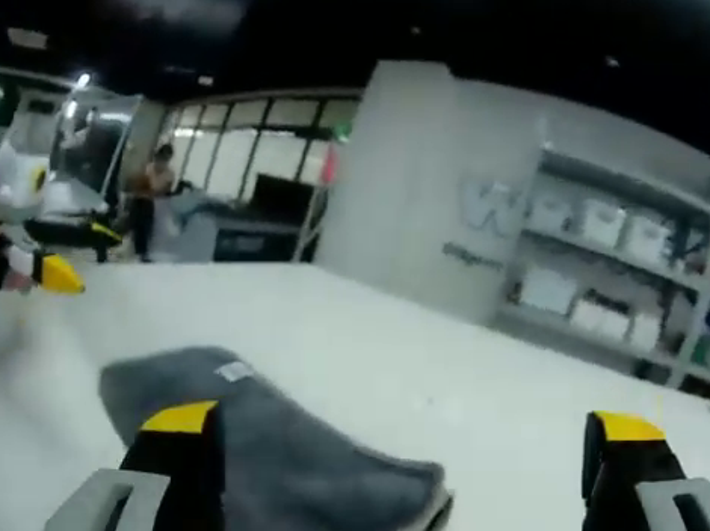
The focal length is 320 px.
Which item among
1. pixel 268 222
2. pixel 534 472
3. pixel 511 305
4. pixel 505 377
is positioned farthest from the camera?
pixel 268 222

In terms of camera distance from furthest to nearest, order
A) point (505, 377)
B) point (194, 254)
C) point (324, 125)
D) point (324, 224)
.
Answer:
point (324, 125) → point (324, 224) → point (194, 254) → point (505, 377)

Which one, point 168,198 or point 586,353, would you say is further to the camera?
point 168,198

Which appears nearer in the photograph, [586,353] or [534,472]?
[534,472]

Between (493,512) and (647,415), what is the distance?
0.563 m

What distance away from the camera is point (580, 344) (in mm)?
2006

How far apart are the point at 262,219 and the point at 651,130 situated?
141.03 inches

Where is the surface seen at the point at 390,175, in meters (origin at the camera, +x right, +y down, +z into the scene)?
(0.305, -0.800, 2.753)

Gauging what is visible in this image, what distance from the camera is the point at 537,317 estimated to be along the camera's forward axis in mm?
1857

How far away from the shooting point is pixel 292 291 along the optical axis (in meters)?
0.818

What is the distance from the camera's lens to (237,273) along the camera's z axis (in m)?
0.842

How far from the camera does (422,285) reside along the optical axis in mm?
2731

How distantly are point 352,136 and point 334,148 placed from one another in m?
0.208

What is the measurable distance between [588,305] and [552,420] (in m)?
1.916

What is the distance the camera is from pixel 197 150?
474.6cm

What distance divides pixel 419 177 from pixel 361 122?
0.769m

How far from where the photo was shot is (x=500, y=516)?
21.0 cm

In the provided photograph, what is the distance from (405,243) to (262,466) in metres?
2.653

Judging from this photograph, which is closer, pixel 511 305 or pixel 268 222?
pixel 511 305

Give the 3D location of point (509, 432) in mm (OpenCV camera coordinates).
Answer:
(211, 239, 368)

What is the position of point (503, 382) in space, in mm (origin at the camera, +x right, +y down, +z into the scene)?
(283, 230, 542)

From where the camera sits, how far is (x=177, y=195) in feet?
7.451

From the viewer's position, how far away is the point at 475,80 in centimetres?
247.1
